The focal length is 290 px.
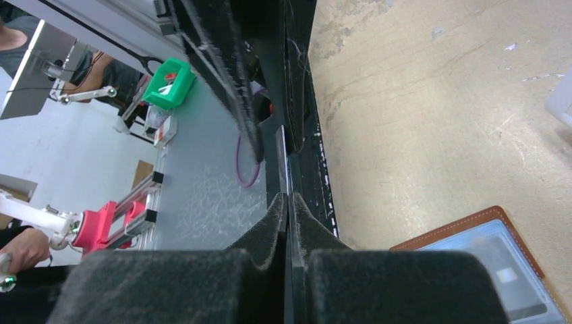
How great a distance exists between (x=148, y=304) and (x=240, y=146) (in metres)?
0.522

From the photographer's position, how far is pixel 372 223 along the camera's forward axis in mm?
313

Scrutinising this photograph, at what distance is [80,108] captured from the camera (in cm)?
266.2

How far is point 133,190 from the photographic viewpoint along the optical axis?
849mm

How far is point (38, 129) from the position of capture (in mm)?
2379

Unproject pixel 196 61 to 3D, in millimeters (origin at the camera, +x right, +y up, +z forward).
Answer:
(-54, 60, 167)

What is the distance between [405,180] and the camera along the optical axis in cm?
30.3

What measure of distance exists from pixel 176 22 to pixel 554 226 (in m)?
0.284

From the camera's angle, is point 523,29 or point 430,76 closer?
point 523,29

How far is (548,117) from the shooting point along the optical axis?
0.233 m

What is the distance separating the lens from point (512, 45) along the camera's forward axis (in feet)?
0.887

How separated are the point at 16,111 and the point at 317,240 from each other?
1.386m

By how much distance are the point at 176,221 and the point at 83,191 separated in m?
2.405

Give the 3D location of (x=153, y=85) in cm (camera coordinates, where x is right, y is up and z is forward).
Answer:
(-43.9, 25.9, 92.4)

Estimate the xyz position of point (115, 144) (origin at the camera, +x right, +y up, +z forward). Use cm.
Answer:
(-169.3, 21.3, 279.8)

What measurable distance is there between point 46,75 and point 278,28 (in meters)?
1.295

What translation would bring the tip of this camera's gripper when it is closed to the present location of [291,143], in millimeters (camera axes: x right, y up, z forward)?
(2, 28, 9)

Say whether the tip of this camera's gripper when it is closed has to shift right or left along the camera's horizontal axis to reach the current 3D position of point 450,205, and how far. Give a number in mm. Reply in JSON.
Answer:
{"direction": "right", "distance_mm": 146}

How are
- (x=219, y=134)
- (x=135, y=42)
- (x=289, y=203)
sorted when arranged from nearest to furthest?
(x=289, y=203), (x=219, y=134), (x=135, y=42)

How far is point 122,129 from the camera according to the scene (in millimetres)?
2127

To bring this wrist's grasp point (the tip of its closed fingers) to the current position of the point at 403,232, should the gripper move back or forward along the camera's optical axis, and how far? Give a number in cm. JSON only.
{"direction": "forward", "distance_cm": 13.7}

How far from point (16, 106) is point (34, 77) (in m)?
0.122

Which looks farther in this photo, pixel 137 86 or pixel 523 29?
pixel 137 86

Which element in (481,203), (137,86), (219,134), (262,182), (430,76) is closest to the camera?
(481,203)

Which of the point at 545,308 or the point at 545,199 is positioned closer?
the point at 545,308

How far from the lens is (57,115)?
8.236 ft

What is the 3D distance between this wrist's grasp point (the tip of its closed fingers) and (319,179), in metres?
0.238
